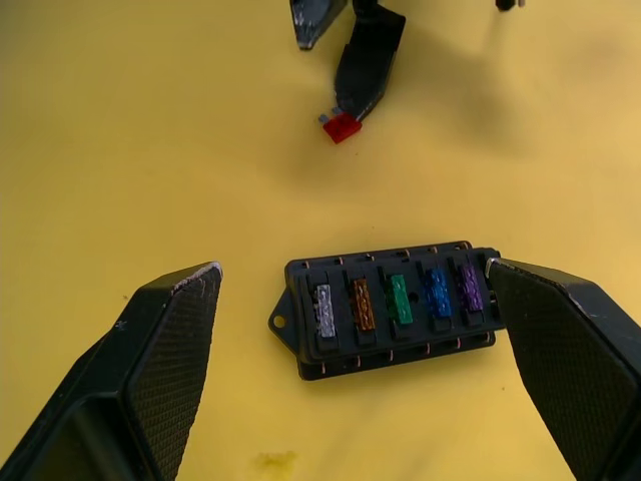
Input: Depth ordering question: the spot at pixel 441,268 in front of the spot at pixel 479,89 relative to the camera? Format: JSON
Output: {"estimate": true}
Input: The spot at pixel 322,152 and the spot at pixel 448,307: which one is nearer to the camera? Format: JSON
Output: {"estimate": "spot at pixel 448,307"}
Input: is the spot at pixel 333,297 behind the spot at pixel 375,19 depth-wise
Format: JSON
Output: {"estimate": false}
